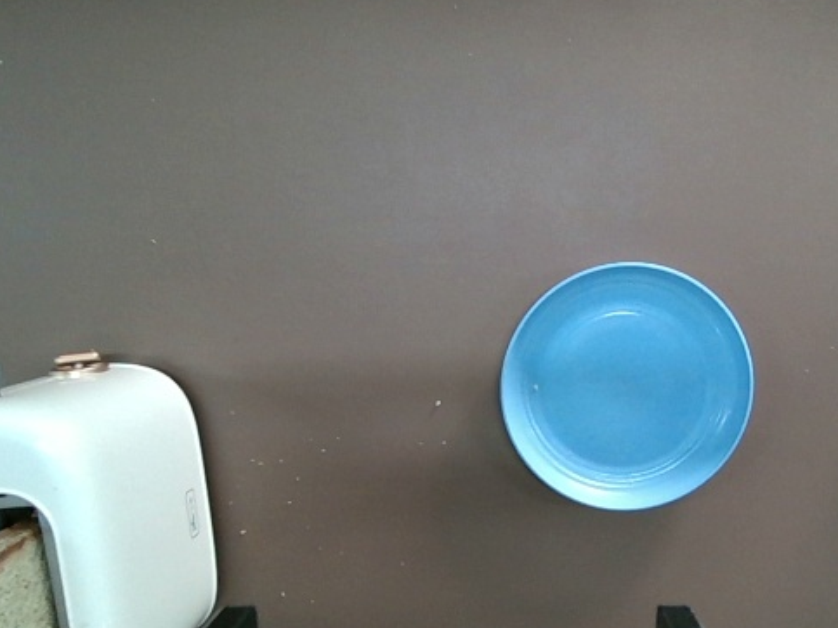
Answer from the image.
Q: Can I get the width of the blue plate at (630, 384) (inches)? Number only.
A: 7.8
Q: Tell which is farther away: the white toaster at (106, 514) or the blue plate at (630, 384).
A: blue plate
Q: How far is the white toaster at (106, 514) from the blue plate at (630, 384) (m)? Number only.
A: 0.378
